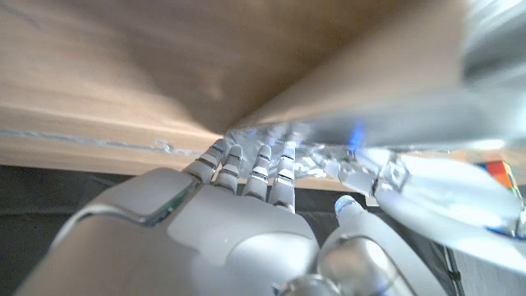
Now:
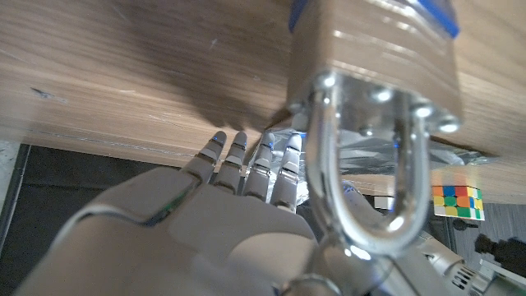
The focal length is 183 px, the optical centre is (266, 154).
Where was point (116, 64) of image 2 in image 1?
out of view
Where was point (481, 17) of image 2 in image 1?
out of view
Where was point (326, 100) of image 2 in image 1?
moved
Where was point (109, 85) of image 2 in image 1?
out of view
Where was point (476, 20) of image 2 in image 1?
out of view
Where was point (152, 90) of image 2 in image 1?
out of view
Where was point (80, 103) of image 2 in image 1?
out of view
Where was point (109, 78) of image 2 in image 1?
out of view
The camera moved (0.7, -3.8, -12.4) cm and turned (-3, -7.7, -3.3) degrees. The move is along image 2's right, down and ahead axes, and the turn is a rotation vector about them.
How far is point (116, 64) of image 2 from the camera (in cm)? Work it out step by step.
In image 1: out of view, so can't triangulate
Depth: about 11.7 cm
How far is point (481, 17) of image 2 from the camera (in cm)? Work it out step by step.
In image 1: out of view, so can't triangulate
Depth: about 6.5 cm
